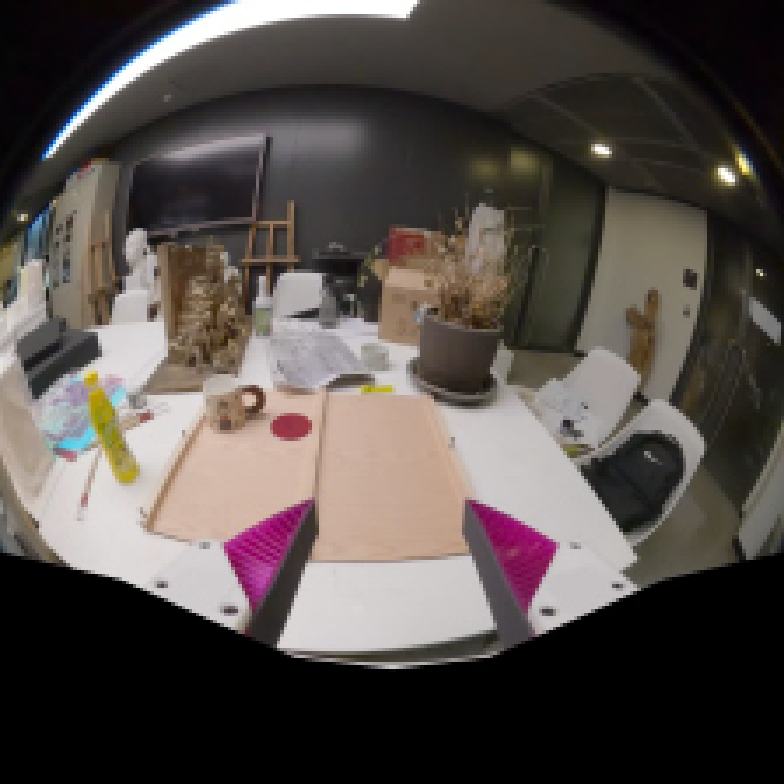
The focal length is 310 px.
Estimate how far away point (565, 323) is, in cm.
355.0
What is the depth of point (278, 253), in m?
2.363
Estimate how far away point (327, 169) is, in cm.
207.4
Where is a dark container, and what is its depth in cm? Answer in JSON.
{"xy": [327, 313], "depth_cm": 118.1}
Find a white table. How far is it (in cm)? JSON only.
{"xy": [386, 603], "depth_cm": 33.3}
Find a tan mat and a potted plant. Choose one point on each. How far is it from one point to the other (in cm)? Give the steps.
Tan mat: pixel (390, 474), depth ≈ 55.4 cm
Potted plant: pixel (460, 334), depth ≈ 73.2 cm
Offset across the image ≈ 33.9 cm
Depth offset = 73.2 - 55.4 = 17.8 cm
Total distance = sqrt(offset across the image^2 + depth offset^2) = sqrt(33.9^2 + 17.8^2) = 38.3 cm
